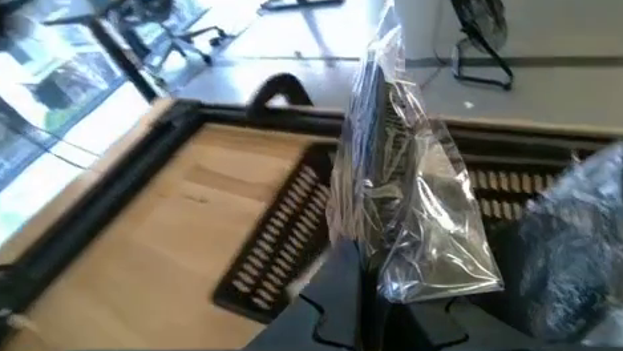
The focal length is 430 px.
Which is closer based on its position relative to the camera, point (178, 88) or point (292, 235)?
point (292, 235)

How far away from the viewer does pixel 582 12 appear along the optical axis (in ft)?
5.84

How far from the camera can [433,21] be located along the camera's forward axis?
88.49 inches

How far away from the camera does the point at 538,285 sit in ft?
0.61

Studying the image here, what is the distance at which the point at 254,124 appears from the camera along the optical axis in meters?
0.52

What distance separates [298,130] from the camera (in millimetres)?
479

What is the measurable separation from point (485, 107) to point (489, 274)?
1699 mm

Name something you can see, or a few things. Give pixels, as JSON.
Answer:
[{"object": "clear bag", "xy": [369, 262]}]

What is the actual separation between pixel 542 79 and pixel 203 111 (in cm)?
147.3

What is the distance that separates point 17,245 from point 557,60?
1806mm

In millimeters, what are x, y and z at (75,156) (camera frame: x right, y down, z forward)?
(-1581, -128, 2932)

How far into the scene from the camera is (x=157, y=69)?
3.21m

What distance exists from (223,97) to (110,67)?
1.36 m

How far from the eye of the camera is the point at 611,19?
1677mm

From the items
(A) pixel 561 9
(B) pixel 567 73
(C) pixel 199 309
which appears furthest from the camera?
(A) pixel 561 9

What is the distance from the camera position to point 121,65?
2.36m

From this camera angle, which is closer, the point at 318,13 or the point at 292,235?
the point at 292,235

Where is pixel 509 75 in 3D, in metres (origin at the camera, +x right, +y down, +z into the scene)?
(0.763, -0.386, 1.628)
